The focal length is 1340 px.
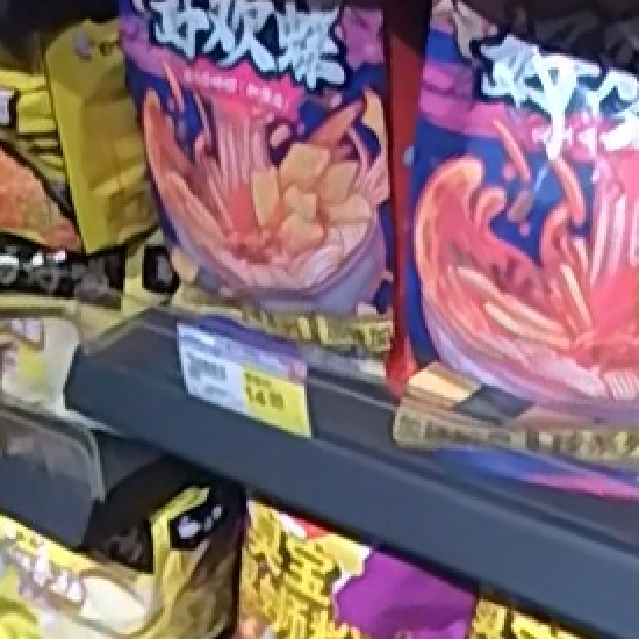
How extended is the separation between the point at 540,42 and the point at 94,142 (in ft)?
0.886

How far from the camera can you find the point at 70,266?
750 millimetres

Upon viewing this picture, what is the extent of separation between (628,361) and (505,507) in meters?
0.093

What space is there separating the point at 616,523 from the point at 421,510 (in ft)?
0.300

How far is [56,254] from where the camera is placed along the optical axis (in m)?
0.749

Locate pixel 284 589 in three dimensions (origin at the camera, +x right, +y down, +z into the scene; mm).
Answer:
(-18, 140, 714)

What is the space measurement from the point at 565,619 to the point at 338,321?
0.564 feet

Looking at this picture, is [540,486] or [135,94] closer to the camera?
[540,486]

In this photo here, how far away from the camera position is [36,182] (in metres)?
0.715

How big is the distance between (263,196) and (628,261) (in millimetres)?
192

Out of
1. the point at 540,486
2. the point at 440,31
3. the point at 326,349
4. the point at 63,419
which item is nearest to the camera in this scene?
the point at 440,31

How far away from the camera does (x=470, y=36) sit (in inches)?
20.45

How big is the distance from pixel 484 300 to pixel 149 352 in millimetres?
190

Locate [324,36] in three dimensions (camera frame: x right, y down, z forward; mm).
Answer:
(2, -123, 576)

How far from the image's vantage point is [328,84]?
1.918ft

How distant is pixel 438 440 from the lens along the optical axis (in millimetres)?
587

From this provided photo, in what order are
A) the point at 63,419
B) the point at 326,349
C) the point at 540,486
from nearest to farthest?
the point at 540,486, the point at 326,349, the point at 63,419

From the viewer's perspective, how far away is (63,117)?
2.235 ft

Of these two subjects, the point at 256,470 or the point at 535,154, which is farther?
the point at 256,470

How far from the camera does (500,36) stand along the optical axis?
523mm

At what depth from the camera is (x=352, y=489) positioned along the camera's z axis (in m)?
0.639

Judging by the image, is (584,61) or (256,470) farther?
(256,470)

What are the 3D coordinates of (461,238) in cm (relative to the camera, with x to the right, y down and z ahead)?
(5.7, -3.3, 53.7)
